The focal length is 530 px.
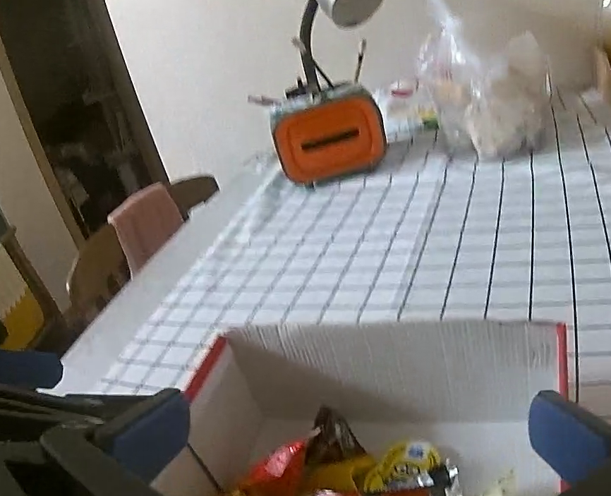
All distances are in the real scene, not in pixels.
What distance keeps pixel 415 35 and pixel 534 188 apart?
0.605 metres

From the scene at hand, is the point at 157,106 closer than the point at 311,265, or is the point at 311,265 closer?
the point at 311,265

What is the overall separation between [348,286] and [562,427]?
1.808ft

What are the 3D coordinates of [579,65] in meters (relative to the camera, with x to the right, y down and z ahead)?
(0.613, -0.428, 1.030)

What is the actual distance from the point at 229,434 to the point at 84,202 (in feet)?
12.018

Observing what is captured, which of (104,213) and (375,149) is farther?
(104,213)

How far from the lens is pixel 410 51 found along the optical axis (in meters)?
1.177

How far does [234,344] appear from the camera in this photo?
0.446 metres

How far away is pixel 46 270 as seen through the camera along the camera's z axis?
89.59 inches

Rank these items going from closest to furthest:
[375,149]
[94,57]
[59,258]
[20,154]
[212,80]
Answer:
1. [375,149]
2. [212,80]
3. [20,154]
4. [59,258]
5. [94,57]

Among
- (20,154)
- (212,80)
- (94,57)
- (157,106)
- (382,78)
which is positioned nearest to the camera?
(382,78)

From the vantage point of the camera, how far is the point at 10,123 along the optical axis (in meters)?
2.116

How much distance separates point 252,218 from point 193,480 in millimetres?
567

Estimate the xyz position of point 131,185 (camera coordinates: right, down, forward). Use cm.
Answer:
(-124.9, -45.2, 360.6)

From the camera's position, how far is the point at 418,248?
0.669 meters

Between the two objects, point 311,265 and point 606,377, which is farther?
point 311,265

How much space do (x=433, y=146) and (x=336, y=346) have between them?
2.085ft

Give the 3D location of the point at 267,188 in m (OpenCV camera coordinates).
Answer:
(-0.072, -0.110, 0.971)

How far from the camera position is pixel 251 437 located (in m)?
0.459

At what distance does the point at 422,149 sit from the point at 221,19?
0.700 meters

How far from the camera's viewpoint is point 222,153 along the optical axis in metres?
1.514

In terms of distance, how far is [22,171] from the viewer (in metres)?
2.193

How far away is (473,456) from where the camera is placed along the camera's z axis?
37.7cm
